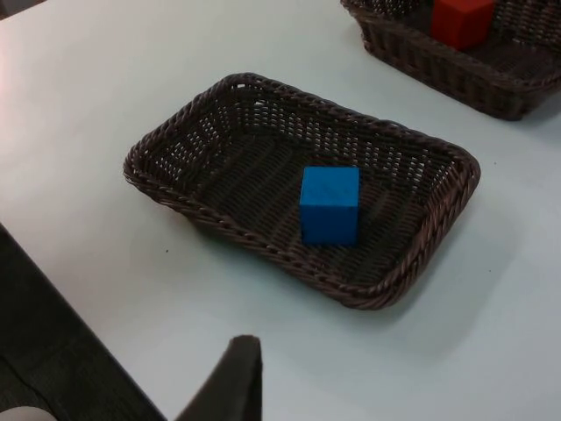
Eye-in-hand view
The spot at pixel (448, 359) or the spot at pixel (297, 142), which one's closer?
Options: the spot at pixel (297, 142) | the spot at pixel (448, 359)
the spot at pixel (448, 359)
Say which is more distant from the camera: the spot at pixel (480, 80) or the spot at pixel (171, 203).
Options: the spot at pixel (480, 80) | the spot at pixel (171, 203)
the spot at pixel (480, 80)
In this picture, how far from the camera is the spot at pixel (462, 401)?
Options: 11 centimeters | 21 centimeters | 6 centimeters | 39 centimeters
39 centimeters
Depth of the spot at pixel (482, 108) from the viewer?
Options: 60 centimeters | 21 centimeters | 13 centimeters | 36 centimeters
60 centimeters
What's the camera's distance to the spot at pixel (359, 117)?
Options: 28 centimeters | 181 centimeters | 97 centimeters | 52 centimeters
52 centimeters
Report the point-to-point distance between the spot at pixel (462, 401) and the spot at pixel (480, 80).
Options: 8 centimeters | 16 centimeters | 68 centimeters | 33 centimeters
33 centimeters
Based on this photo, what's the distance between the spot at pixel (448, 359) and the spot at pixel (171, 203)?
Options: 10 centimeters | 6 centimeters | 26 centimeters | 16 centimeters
26 centimeters
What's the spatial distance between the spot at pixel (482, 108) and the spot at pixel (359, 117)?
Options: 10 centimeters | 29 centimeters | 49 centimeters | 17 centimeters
17 centimeters
